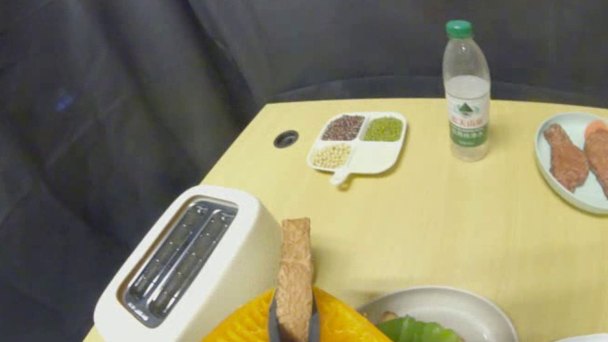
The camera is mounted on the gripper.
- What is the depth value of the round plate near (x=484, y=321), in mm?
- Around 224 mm.
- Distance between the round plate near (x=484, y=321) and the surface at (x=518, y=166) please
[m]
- Around 0.263 m.
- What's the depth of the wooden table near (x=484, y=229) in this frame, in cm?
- Around 31.9 cm.
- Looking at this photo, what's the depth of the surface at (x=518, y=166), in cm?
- Around 36.3 cm.
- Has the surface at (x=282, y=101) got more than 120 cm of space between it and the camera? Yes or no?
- No.
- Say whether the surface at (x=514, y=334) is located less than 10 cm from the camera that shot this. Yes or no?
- No.
